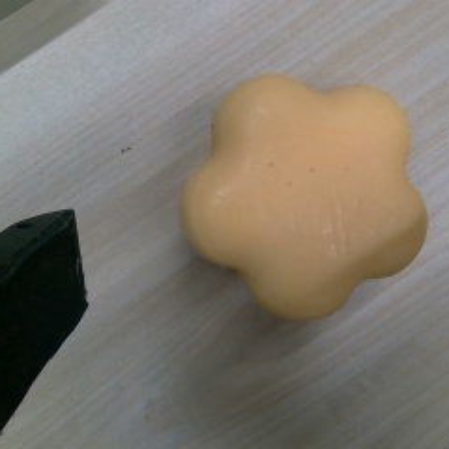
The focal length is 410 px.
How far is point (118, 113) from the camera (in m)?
0.127
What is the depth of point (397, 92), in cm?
13.5
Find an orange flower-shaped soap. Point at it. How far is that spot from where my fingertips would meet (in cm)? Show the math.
Where the fingertips would meet: pixel (290, 231), depth ≈ 11.2 cm
Orange flower-shaped soap: pixel (305, 216), depth ≈ 9.9 cm
Forward = object depth − fingertip depth = 9.9 − 11.2 = -1.3 cm
Right of the fingertips ≈ 0.3 cm
Down from the fingertips ≈ -0.4 cm
Total distance = √(forward² + right² + down²) = √((-1.3)² + 0.3² + (-0.4)²) = 1.4 cm
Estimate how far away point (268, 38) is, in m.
0.130
